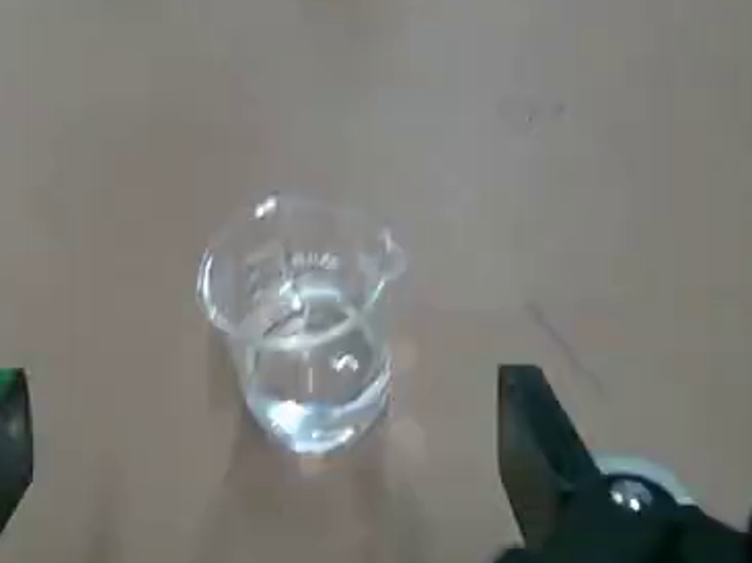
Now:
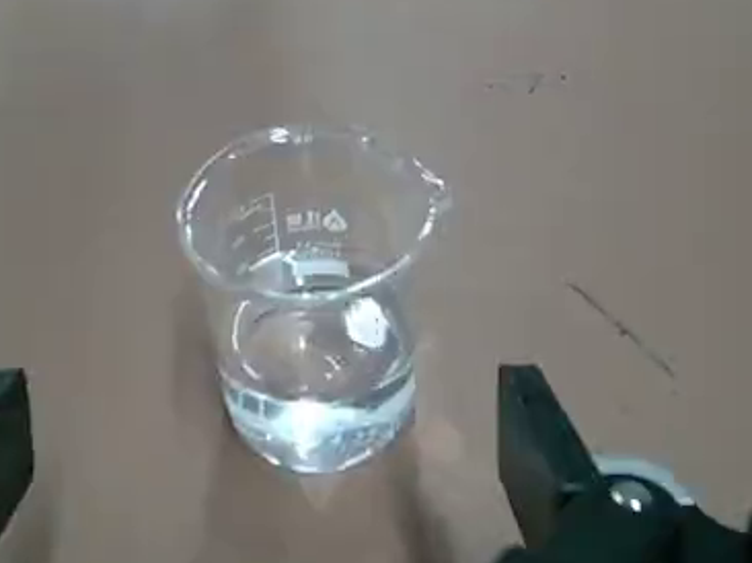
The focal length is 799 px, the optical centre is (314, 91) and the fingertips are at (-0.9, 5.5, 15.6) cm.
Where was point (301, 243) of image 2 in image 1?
[304, 275]
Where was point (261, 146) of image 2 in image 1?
[248, 221]
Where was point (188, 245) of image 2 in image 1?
[203, 298]
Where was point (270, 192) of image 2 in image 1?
[277, 241]
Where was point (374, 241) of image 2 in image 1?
[355, 284]
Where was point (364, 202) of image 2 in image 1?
[349, 253]
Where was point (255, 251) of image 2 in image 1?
[270, 280]
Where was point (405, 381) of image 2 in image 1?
[378, 386]
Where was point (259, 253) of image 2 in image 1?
[270, 285]
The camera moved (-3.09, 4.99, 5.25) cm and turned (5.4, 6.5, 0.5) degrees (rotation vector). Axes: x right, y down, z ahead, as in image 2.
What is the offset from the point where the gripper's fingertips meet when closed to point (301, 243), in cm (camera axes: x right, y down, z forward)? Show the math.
In image 1: (304, 275)
Lens distortion: small
Without the rotation = (304, 275) rotated by (-5.4, -6.5, -0.5) degrees = (213, 359)
Parallax in y = 359 - 243 = 116 px
Pixels from centre = 359 - 91 = 268 px
Depth = (focal length * move down - pixels from centre * move ahead) / parallax = (799 * 4.99 - 268 * 5.25) / 116 = (3987.01 - 1407) / 116 = 2580.01 / 116 = 22.2 cm
Right of the camera = (x - centre x) * depth / focal length = (301 - 314) * 22.2 / 799 = -0.4 cm
Down from the camera = (y - centre y) * depth / focal length = (243 - 91) * 22.2 / 799 = 4.2 cm
From the fingertips = (right, down, depth) - fingertips = (-0.4, 4.2, 22.2) - (-0.9, 5.5, 15.6) = (0.5, -1.3, 6.6) cm
Between the fingers? no
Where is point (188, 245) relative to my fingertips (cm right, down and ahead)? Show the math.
In image 1: (203, 298)
Lens distortion: small
Without the rotation = (203, 298) rotated by (-5.4, -6.5, -0.5) degrees = (106, 388)
Parallax in y = 388 - 245 = 143 px
Pixels from centre = 388 - 91 = 297 px
Depth = (focal length * move down - pixels from centre * move ahead) / parallax = (799 * 4.99 - 297 * 5.25) / 143 = (3987.01 - 1559.25) / 143 = 2427.76 / 143 = 17.0 cm
Right of the camera = (x - centre x) * depth / focal length = (188 - 314) * 17.0 / 799 = -2.7 cm
Down from the camera = (y - centre y) * depth / focal length = (245 - 91) * 17.0 / 799 = 3.3 cm
From the fingertips = (right, down, depth) - fingertips = (-2.7, 3.3, 17.0) - (-0.9, 5.5, 15.6) = (-1.8, -2.2, 1.4) cm
Between the fingers? no
